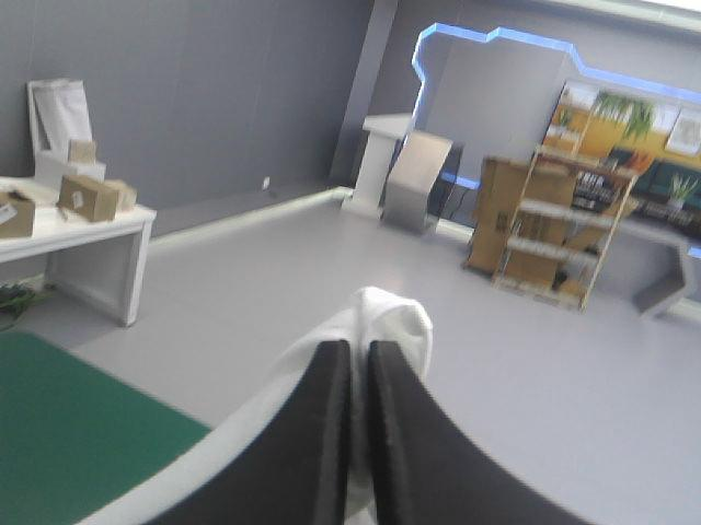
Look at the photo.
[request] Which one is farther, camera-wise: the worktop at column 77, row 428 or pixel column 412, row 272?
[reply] pixel column 412, row 272
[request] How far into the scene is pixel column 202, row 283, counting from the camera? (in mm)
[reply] 3290
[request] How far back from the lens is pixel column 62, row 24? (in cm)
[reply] 260.4
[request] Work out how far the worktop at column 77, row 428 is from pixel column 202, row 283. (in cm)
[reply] 245.6
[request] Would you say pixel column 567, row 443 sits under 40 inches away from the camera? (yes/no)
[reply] No.
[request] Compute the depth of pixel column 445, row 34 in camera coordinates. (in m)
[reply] 5.808
